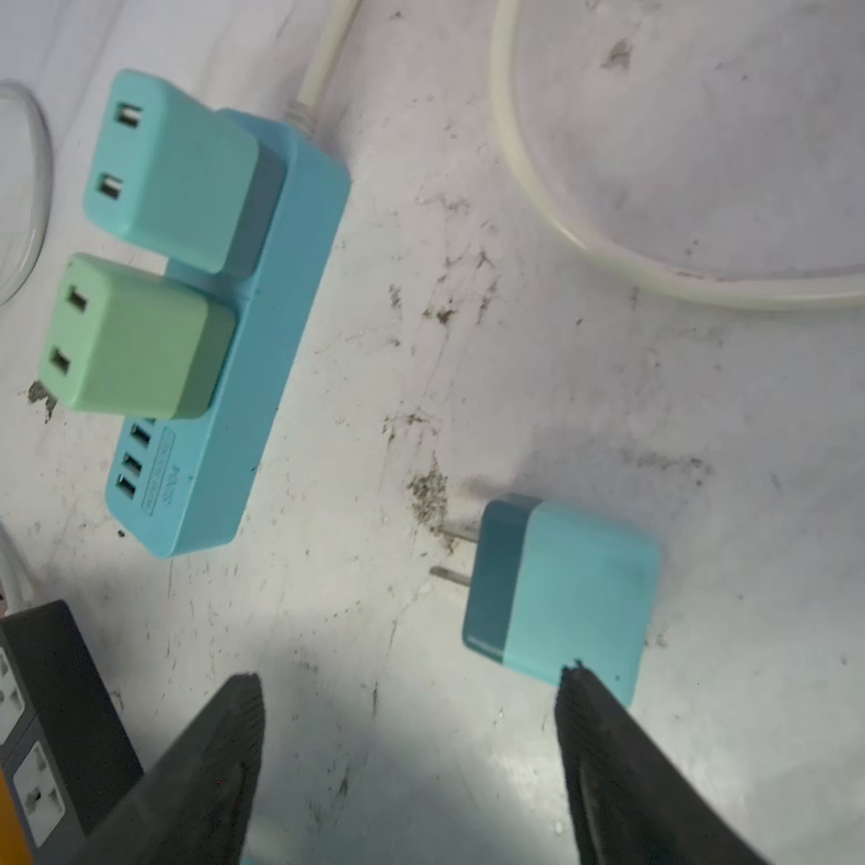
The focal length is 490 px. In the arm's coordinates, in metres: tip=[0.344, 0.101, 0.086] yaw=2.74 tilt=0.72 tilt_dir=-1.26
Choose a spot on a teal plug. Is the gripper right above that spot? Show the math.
Teal plug: at (184, 184)
Where the gripper would land: (482, 622)
Gap right in the image ≈ -0.070 m
Gap up in the image ≈ 0.114 m
Image right, in the arm's axes = (cos(yaw), sin(yaw)) = (cos(2.74), sin(2.74)) = (-0.920, 0.391)
Image up, in the arm's axes = (-sin(yaw), cos(yaw)) = (-0.391, -0.920)
Move = gap right × image right + gap up × image up = -0.070 × (-0.920, 0.391) + 0.114 × (-0.391, -0.920) = (0.020, -0.132) m
Target = tip + move = (0.344, 0.101) + (0.020, -0.132) = (0.364, -0.031) m
Distance to move = √(0.020² + (-0.132)²) = 0.134 m
Lined up (within 0.02 m)? 0.134 ≥ 0.02, so no
